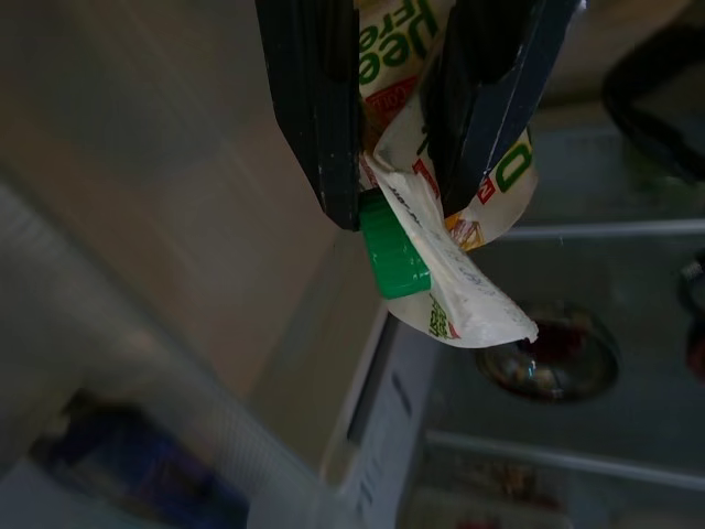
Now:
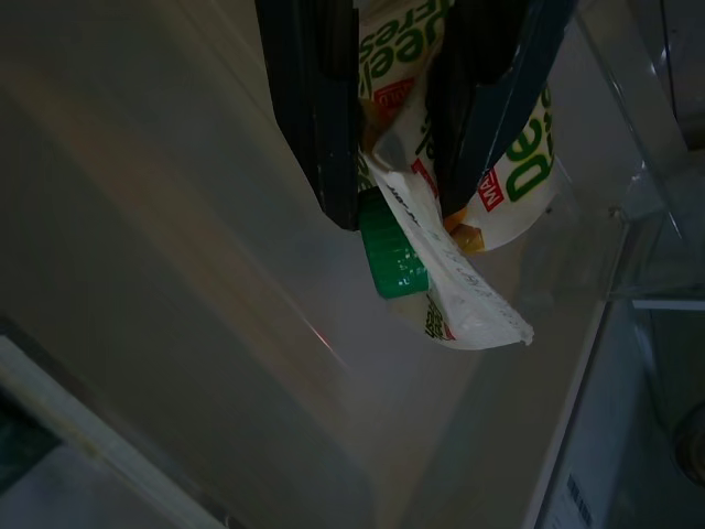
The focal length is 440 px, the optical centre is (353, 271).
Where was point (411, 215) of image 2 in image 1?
moved
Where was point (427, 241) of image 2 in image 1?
moved
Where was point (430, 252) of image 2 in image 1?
moved
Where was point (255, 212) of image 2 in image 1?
[89, 85]
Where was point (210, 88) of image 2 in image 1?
out of view
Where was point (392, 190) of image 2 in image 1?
moved
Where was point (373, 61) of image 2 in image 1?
moved
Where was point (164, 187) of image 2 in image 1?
out of view
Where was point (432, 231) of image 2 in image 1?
moved
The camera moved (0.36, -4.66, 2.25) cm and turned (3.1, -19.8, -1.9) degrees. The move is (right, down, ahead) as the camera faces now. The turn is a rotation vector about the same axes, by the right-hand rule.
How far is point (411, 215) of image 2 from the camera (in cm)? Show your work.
Same point in image 1: it moved, so can't triangulate
Depth ≈ 8.2 cm
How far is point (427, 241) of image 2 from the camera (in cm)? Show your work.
Same point in image 1: it moved, so can't triangulate
Depth ≈ 8.5 cm
